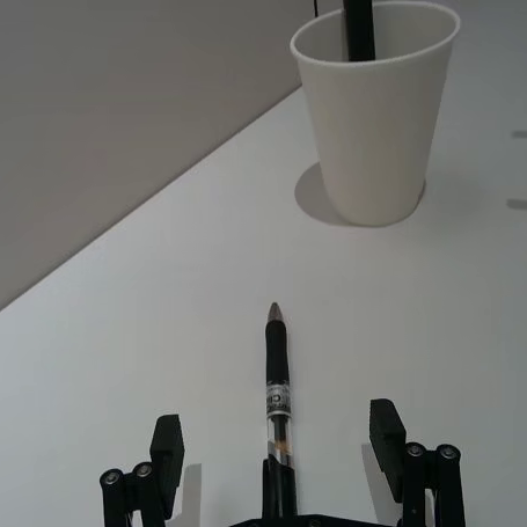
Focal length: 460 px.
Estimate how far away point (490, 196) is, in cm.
31.1
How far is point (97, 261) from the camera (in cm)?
31.7
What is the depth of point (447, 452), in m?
0.151
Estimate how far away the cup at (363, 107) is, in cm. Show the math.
Actual span ≈ 7.5 cm
Edge pixels: (304, 94), (435, 123)
Span in pixels = sqrt((435 - 304)^2 + (123 - 94)^2) = 134 px
Distance from the camera = focal length * actual span / span in pixels = 460 * 7.5 / 134 = 25.7 cm
